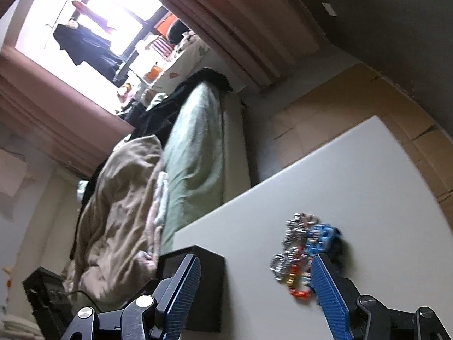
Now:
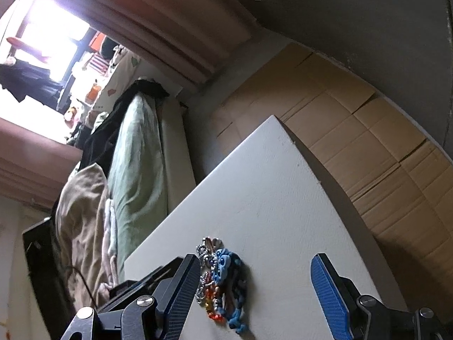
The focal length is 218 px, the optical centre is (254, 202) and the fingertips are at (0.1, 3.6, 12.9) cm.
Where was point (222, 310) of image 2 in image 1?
[309, 287]
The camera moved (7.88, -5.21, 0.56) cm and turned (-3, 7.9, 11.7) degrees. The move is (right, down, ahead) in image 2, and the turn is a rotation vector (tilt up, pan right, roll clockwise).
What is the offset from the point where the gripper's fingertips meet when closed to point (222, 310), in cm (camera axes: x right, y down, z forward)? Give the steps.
Same point in image 1: (309, 287)
Lens distortion: too large to triangulate
Depth by eye ≈ 20.4 cm
Right of the camera ≈ -3.2 cm
Down from the camera ≈ 11.1 cm
Offset = (right, down, depth) - fingertips = (-3.2, 11.1, 20.4) - (0.1, 3.6, 12.9) = (-3.3, 7.5, 7.5) cm
Is that point where the fingertips would close? no
